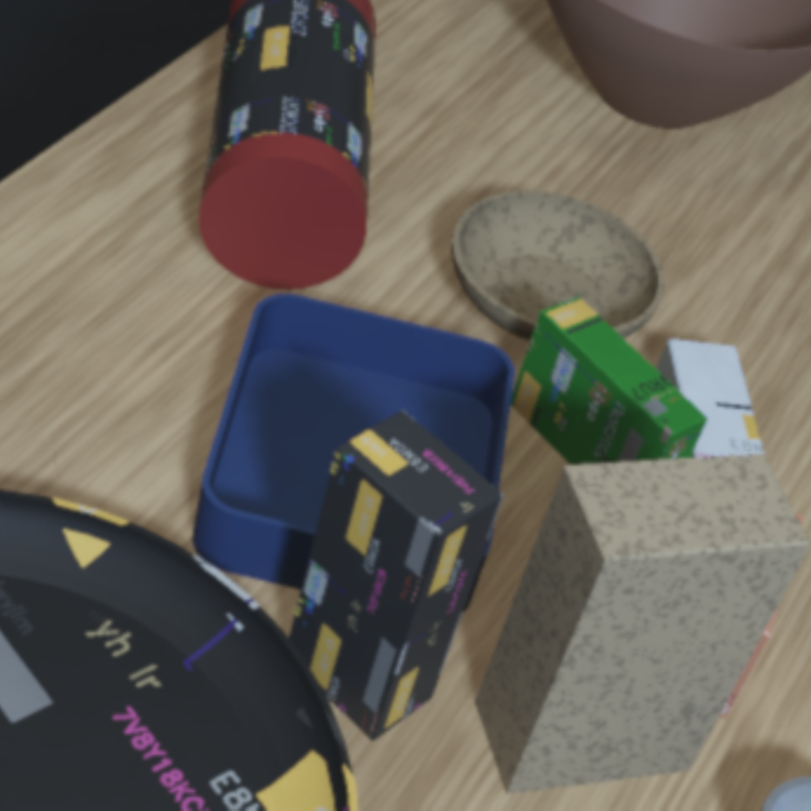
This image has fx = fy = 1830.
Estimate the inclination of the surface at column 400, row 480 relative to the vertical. 89°.
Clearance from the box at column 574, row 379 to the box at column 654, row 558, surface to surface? 6.8 cm.
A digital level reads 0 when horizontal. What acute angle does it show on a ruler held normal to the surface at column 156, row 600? 60°.
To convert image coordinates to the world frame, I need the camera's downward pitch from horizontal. 43°.
